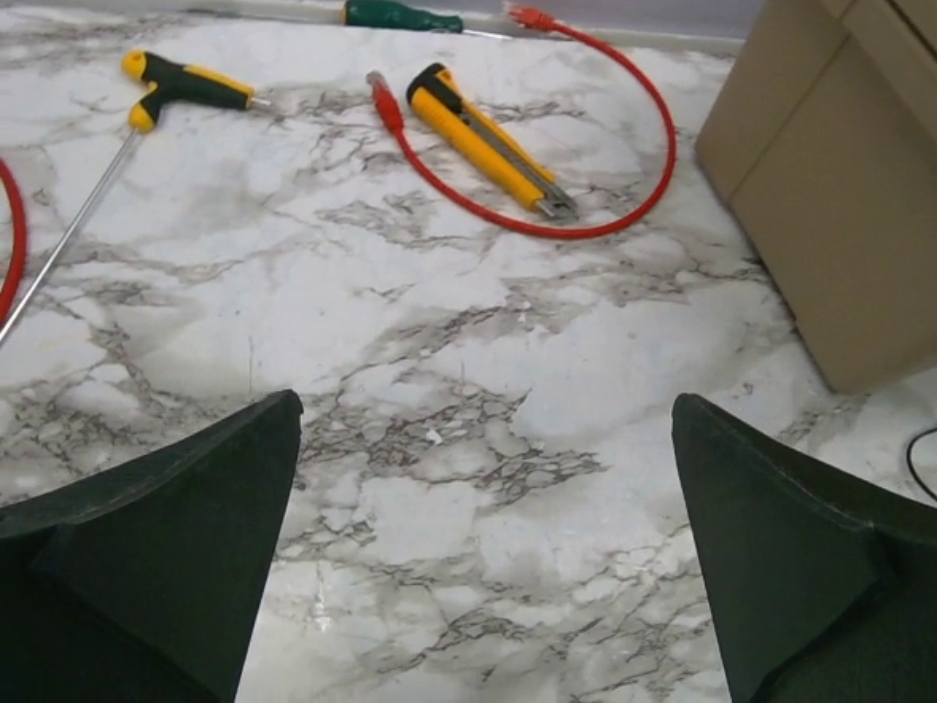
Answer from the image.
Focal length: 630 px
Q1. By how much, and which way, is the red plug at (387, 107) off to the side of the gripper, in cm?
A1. Left 7.5 centimetres.

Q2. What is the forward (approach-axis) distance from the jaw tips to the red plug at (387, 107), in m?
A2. Around 0.287 metres.

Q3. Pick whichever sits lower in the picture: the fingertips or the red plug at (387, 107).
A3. The fingertips.

